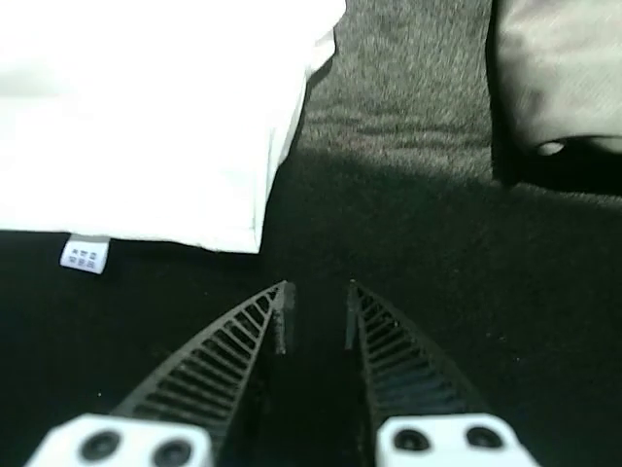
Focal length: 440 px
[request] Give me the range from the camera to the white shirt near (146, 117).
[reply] It's roughly 16.7 cm from the lens.
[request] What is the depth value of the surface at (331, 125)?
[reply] It's about 17.4 cm away.
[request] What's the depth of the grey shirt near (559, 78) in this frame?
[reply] It's about 15.1 cm away.
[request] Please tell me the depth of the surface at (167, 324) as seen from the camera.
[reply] Approximately 18.1 cm.
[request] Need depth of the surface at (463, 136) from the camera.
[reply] Somewhere near 17.6 cm.
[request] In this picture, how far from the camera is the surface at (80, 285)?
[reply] Roughly 17.8 cm.
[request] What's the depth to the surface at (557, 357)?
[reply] The depth is 19.2 cm.
